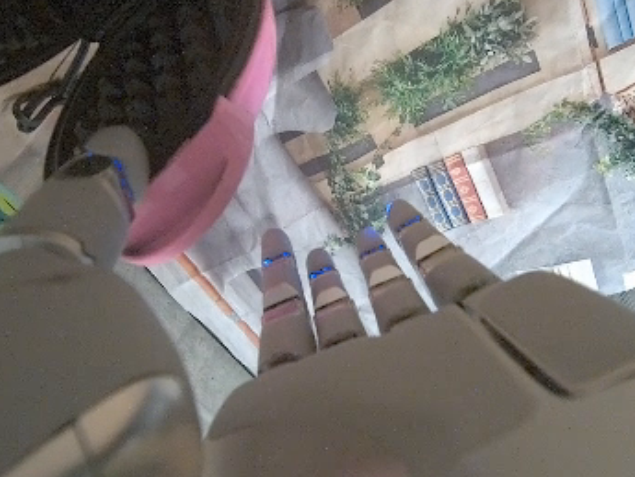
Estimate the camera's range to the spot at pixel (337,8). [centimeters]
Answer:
64 centimeters
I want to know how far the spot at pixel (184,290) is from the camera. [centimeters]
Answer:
116 centimeters
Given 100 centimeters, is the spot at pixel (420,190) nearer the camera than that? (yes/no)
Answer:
yes
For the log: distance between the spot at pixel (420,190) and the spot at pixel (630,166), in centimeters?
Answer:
34 centimeters
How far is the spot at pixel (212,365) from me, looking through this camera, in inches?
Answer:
48 inches
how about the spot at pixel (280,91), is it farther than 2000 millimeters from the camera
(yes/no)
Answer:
no
